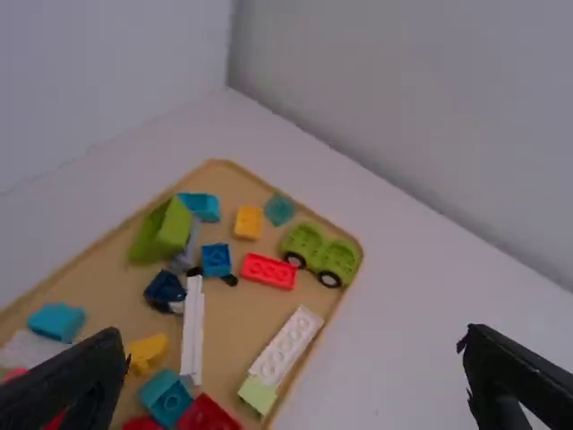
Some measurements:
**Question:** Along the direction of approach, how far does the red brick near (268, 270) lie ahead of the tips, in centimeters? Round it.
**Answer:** roughly 28 centimeters

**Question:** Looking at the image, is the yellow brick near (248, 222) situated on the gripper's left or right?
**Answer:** left

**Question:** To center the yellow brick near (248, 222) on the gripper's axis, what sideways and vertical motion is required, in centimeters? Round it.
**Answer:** left: 6 centimeters, then down: 13 centimeters

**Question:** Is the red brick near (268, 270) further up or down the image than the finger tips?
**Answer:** up

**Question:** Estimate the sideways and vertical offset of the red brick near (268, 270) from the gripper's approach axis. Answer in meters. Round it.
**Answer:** left: 0.03 meters, then down: 0.17 meters

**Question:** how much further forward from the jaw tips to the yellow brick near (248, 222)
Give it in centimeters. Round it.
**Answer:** roughly 33 centimeters

